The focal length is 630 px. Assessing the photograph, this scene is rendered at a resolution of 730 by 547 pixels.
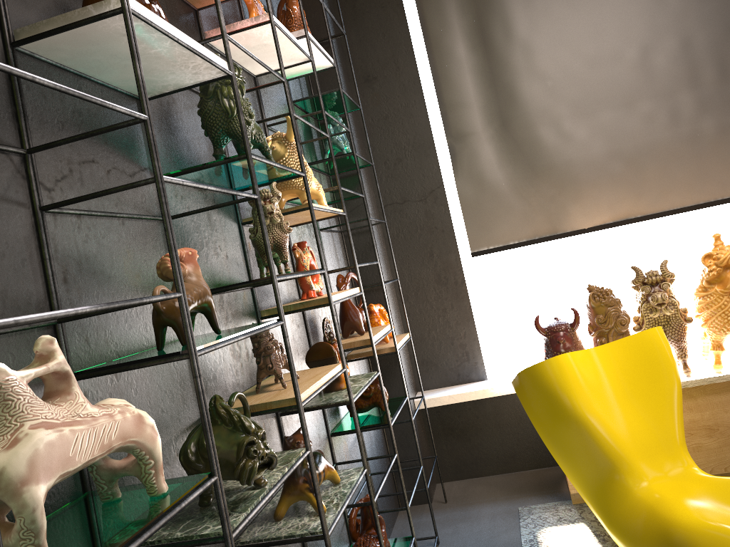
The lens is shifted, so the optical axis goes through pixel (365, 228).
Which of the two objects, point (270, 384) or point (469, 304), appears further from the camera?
point (469, 304)

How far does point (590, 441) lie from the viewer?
2305 millimetres

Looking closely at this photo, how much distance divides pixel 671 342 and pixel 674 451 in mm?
836

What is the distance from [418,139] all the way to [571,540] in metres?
2.31

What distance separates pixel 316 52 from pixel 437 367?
6.64 ft

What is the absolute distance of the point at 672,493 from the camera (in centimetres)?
218

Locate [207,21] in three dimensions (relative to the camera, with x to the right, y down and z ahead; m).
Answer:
(-0.59, -0.77, 2.34)

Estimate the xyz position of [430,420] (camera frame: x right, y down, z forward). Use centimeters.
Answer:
(40, 118, 386)

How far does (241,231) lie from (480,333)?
7.64 feet

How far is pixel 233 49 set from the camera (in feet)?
7.86

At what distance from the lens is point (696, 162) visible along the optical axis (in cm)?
359

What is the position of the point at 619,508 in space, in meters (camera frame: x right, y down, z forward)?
(0.91, 1.00, 2.25)

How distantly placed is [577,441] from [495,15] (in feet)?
8.40

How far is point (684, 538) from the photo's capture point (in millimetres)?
1860

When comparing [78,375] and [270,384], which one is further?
[270,384]

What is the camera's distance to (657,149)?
143 inches

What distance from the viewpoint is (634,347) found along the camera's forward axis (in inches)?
98.4

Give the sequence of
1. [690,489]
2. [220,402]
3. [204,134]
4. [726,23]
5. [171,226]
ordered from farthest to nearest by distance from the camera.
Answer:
[726,23] > [690,489] > [204,134] > [220,402] > [171,226]

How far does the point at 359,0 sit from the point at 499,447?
9.51 feet

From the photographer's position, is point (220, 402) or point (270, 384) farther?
point (270, 384)

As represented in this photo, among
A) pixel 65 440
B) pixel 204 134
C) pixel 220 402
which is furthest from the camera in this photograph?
pixel 204 134

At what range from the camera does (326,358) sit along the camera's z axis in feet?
7.44

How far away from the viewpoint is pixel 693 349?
3453 millimetres
